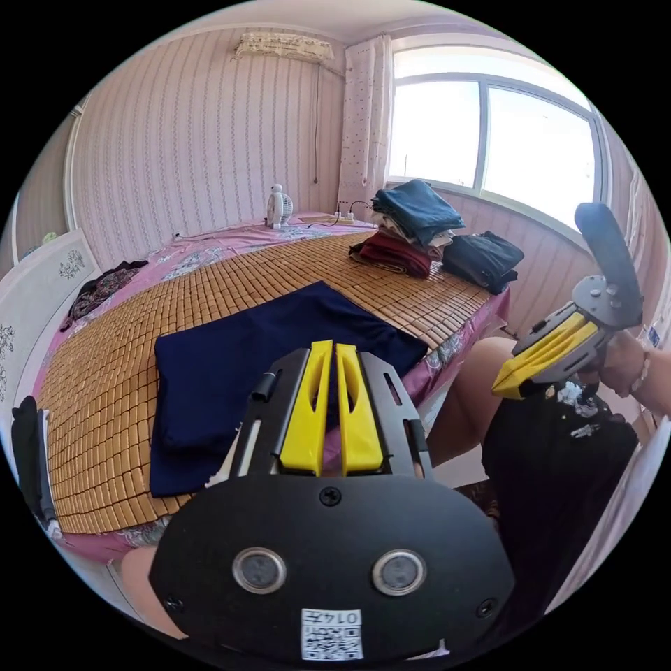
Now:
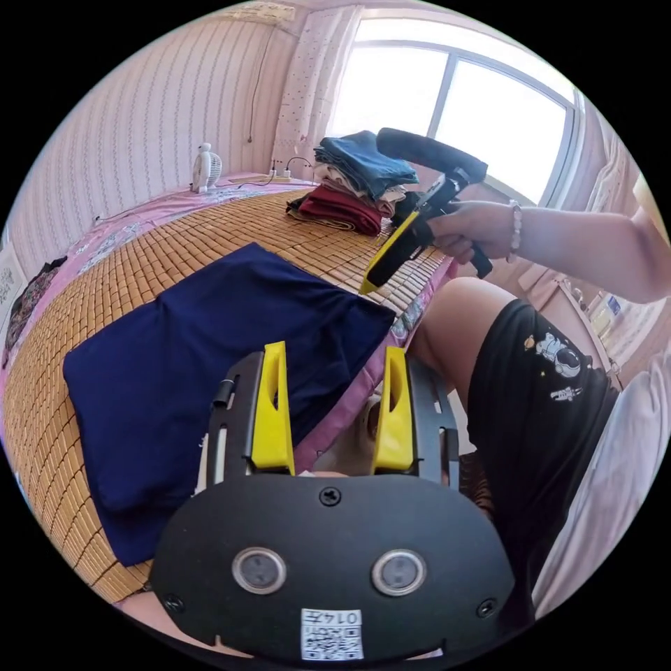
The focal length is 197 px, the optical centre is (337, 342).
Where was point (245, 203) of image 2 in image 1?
[314, 243]
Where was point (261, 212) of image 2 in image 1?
[327, 252]
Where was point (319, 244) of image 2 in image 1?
[374, 285]
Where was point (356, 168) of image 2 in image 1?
[406, 218]
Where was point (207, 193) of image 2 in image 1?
[281, 230]
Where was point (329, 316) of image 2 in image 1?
[374, 342]
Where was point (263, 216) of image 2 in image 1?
[330, 257]
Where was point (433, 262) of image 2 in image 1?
[475, 303]
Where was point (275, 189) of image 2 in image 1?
[339, 231]
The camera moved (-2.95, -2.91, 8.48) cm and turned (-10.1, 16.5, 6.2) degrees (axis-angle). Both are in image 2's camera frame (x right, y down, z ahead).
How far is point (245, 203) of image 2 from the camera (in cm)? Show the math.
Match in image 1: (314, 243)
Lens distortion: too large to triangulate
Depth by eye ≈ 68.6 cm
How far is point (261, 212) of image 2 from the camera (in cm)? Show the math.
Match in image 1: (327, 252)
Lens distortion: too large to triangulate
Depth by eye ≈ 61.1 cm
